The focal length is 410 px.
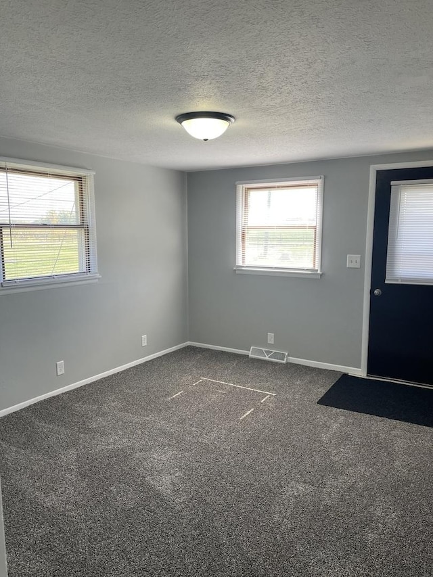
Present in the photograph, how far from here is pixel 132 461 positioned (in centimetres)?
271

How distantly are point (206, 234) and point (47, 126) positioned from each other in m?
2.54

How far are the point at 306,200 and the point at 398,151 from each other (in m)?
1.01

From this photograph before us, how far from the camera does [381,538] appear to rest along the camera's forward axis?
2.04 m

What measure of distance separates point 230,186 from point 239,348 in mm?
1966

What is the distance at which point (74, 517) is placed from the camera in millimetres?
2182

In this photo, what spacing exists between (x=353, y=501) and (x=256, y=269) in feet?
9.47

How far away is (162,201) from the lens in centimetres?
483

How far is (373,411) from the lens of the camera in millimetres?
3455

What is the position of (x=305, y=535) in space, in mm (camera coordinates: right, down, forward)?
(446, 1237, 2059)

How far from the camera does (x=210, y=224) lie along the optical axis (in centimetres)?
507

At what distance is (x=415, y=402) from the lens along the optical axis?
362 cm

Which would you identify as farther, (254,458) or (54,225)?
(54,225)

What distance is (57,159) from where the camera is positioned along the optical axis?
362 cm

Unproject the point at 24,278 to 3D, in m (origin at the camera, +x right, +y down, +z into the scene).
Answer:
(-1.61, -0.09, 3.44)

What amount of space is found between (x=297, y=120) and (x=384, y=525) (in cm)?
242

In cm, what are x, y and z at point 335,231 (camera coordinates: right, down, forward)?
(125, -59, 429)

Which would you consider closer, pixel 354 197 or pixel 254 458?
pixel 254 458

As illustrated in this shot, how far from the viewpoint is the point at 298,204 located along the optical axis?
14.8ft

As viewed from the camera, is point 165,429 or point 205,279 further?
point 205,279

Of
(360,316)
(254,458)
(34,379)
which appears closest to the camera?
(254,458)

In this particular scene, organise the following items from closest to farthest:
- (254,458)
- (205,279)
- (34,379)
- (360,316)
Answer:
(254,458)
(34,379)
(360,316)
(205,279)

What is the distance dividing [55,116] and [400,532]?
3.05 meters
